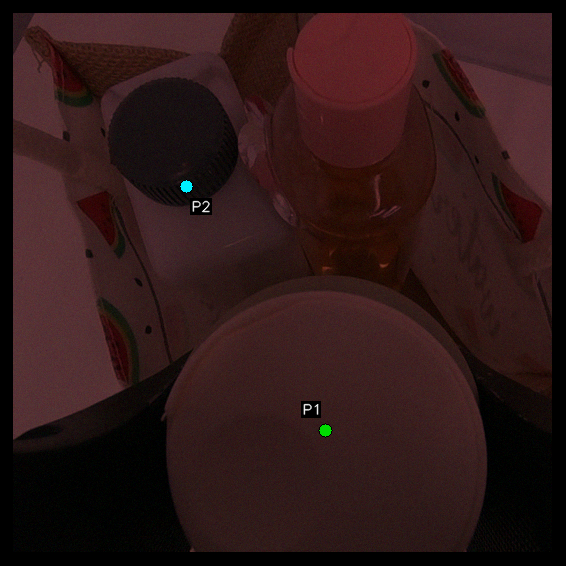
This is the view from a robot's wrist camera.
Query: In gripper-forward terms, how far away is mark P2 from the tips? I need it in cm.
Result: 2.4 cm
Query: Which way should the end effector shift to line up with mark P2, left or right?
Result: left
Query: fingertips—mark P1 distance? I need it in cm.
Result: 7.0 cm
